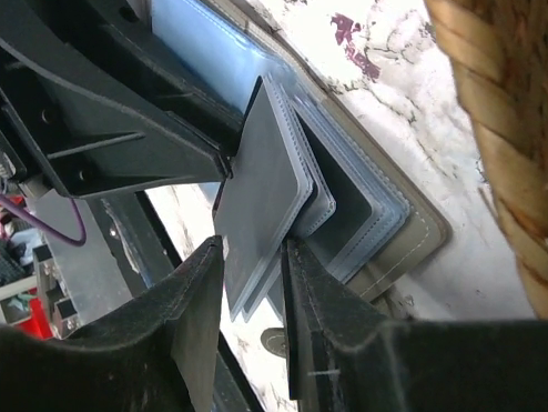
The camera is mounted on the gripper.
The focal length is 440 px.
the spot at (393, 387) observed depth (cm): 3.1
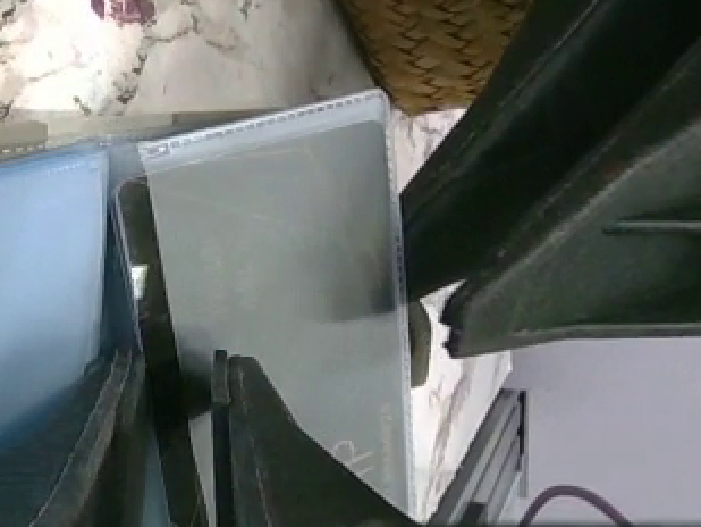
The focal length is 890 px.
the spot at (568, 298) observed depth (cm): 17.4
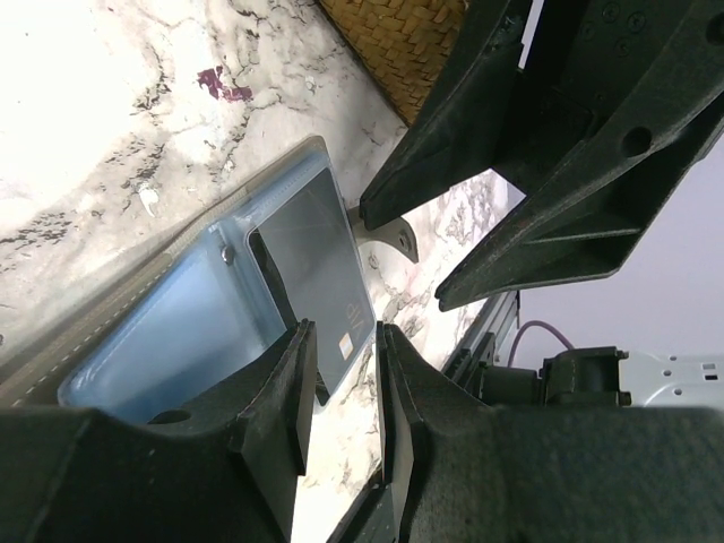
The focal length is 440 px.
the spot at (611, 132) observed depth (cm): 13.7
